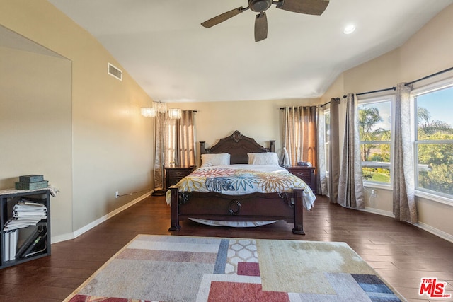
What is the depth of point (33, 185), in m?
1.95
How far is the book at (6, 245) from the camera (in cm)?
182.5
